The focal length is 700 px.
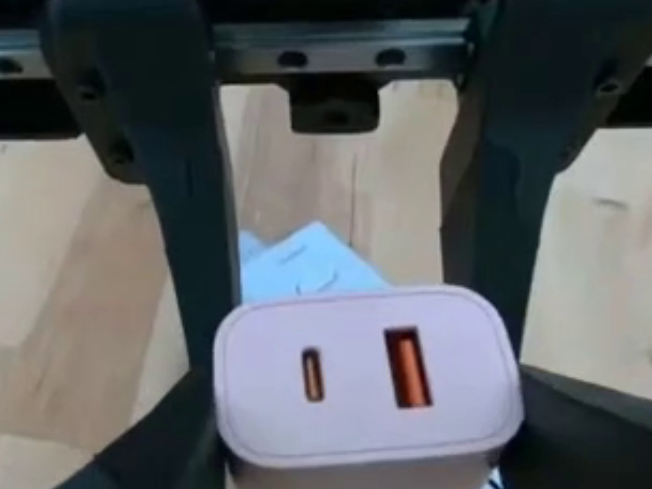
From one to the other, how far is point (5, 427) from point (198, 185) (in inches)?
6.60

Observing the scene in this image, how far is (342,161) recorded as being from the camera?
1.167 feet

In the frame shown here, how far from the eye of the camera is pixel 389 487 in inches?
3.82

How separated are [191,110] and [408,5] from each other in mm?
54

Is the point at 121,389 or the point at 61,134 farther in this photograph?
the point at 121,389

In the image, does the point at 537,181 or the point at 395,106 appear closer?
the point at 537,181

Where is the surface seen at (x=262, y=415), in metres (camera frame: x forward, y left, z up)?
(0.090, 0.008, -0.022)

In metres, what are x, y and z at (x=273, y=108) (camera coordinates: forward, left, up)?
(0.372, 0.029, 0.072)

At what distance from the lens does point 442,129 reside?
38.5 centimetres

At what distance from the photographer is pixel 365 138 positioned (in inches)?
14.56

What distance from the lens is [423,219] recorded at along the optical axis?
0.339m

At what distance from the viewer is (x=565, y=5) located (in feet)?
0.409

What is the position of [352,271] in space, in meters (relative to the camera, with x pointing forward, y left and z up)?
(0.305, -0.011, -0.012)

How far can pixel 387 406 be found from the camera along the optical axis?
9.2 cm

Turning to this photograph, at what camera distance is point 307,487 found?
0.304ft

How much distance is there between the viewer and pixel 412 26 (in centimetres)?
15.0

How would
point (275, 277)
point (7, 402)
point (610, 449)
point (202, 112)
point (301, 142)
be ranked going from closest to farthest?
point (610, 449) < point (202, 112) < point (7, 402) < point (275, 277) < point (301, 142)

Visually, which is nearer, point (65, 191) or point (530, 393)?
point (530, 393)

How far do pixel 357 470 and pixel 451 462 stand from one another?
1.3 cm

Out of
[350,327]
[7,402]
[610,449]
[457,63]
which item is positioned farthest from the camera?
[7,402]

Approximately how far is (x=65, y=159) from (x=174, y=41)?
0.225 metres

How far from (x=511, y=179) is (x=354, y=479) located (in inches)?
2.43

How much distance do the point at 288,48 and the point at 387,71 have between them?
0.023 meters
